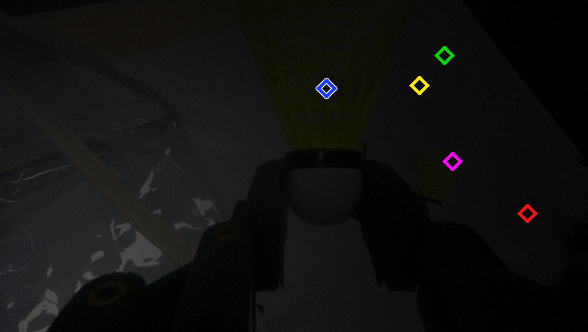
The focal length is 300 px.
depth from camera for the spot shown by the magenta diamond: The spot shown by the magenta diamond lies at roughly 13.9in from the camera.
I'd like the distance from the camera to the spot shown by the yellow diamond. The spot shown by the yellow diamond has a depth from the camera of 18.0in.
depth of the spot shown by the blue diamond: The picture puts the spot shown by the blue diamond at a depth of 3.5in.
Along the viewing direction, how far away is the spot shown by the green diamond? In this image, the depth of the spot shown by the green diamond is roughly 19.4in.
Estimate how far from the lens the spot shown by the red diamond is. The camera is separated from the spot shown by the red diamond by 16.8in.
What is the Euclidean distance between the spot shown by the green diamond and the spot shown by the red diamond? As the crow flies, the spot shown by the green diamond to the spot shown by the red diamond is 10.8in.
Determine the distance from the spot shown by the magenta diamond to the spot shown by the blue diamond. As the crow flies, the spot shown by the magenta diamond to the spot shown by the blue diamond is 12.6in.
